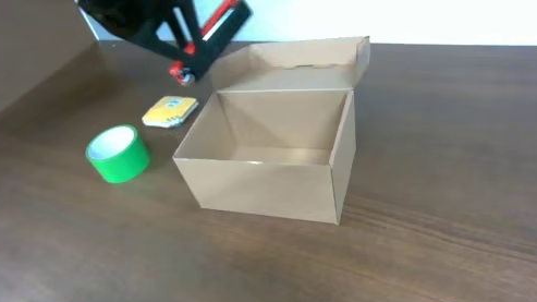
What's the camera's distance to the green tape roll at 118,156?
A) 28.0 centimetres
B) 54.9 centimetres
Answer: B) 54.9 centimetres
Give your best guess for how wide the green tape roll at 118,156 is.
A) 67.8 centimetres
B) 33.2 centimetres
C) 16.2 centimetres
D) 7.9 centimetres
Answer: D) 7.9 centimetres
